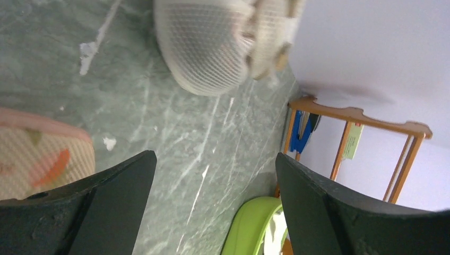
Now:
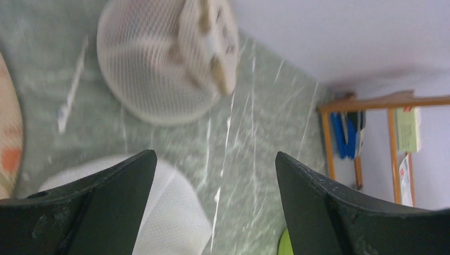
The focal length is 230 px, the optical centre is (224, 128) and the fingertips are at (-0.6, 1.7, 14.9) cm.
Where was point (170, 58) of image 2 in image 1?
[247, 29]
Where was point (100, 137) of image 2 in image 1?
[123, 90]
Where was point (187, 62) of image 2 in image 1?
[260, 40]
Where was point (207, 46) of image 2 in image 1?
[286, 30]
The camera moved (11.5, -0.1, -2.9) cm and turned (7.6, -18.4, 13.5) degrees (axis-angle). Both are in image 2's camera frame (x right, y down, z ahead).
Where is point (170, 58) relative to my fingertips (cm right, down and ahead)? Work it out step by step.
Match in image 1: (247, 29)
Lens distortion: small
Without the rotation = (247, 29) rotated by (-7.6, 18.4, -13.5) degrees = (301, 46)
Disparity in x = 301 − 170 = 131 px
Pixels from centre = 301 − 224 = 77 px
Depth = (focal length × move right − pixels from centre × move ahead) ÷ disparity = (230 × 11.5 − 77 × (-2.9)) ÷ 131 = (2645 − (-223.3)) ÷ 131 = 2868.3 ÷ 131 = 21.9 cm
Right of the camera = (x − centre x) × depth ÷ focal length = (170 − 224) × 21.9 ÷ 230 = -5.1 cm
Down from the camera = (y − centre y) × depth ÷ focal length = (58 − 128) × 21.9 ÷ 230 = -6.7 cm
From the fingertips = (right, down, depth) − fingertips = (-5.1, -6.7, 21.9) − (-0.6, 1.7, 14.9) = (-4.5, -8.4, 7.0) cm
Would the fingertips close on that exact spot? no
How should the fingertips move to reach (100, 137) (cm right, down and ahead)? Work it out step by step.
Match in image 1: (123, 90)
Lens distortion: small
Without the rotation = (123, 90) rotated by (-7.6, 18.4, -13.5) degrees = (201, 137)
Disparity in x = 201 − 100 = 101 px
Pixels from centre = 201 − 224 = -23 px
Depth = (focal length × move right − pixels from centre × move ahead) ÷ disparity = (230 × 11.5 − (-23) × (-2.9)) ÷ 101 = (2645 − 66.7) ÷ 101 = 2578.3 ÷ 101 = 25.5 cm
Right of the camera = (x − centre x) × depth ÷ focal length = (100 − 224) × 25.5 ÷ 230 = -13.7 cm
Down from the camera = (y − centre y) × depth ÷ focal length = (137 − 128) × 25.5 ÷ 230 = 1.0 cm
From the fingertips = (right, down, depth) − fingertips = (-13.7, 1.0, 25.5) − (-0.6, 1.7, 14.9) = (-13.1, -0.7, 10.6) cm
Would the fingertips close on that exact spot? no
